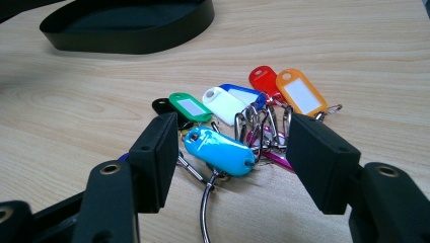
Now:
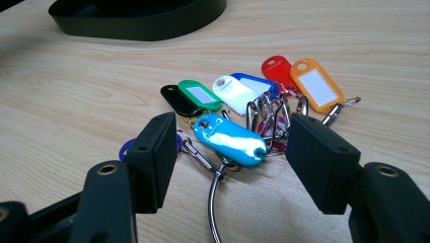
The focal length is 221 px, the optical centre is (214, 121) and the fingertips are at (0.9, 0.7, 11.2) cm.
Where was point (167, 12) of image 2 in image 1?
[157, 26]
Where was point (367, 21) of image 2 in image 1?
[348, 29]
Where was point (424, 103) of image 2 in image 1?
[401, 108]
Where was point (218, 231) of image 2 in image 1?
[210, 241]
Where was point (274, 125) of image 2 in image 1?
[261, 134]
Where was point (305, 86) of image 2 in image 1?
[290, 95]
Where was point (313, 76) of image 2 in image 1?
[298, 85]
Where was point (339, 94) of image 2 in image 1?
[322, 102]
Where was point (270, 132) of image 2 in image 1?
[257, 141]
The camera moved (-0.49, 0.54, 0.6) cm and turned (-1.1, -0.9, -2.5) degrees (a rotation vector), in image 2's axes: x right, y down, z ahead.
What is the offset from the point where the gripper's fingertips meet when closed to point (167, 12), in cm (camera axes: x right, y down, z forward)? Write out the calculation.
Same point in image 1: (157, 26)
Lens distortion: small
With the camera's turn undone = (157, 26) rotated by (1.1, 0.9, 2.5) degrees = (165, 19)
Disparity in y = 19 − 12 = 7 px, too small to triangulate
Depth ≈ 24.2 cm
Right of the camera = (x − centre x) × depth / focal length = (167 − 214) × 24.2 / 221 = -5.1 cm
Down from the camera = (y − centre y) × depth / focal length = (12 − 121) × 24.2 / 221 = -11.9 cm
From the fingertips = (right, down, depth) − fingertips = (-5.1, -11.9, 24.2) − (0.9, 0.7, 11.2) = (-6.0, -12.6, 13.0) cm
Would the fingertips close on that exact spot? no
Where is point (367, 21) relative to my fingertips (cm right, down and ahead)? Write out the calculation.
Same point in image 1: (348, 29)
Lens distortion: small
With the camera's turn undone = (348, 29) rotated by (1.1, 0.9, 2.5) degrees = (358, 29)
Disparity in x = 358 − 367 = -9 px, too small to triangulate
Depth ≈ 21.5 cm
Right of the camera = (x − centre x) × depth / focal length = (367 − 214) × 21.5 / 221 = 14.9 cm
Down from the camera = (y − centre y) × depth / focal length = (21 − 121) × 21.5 / 221 = -9.7 cm
From the fingertips = (right, down, depth) − fingertips = (14.9, -9.7, 21.5) − (0.9, 0.7, 11.2) = (14.0, -10.4, 10.3) cm
Would the fingertips close on that exact spot? no
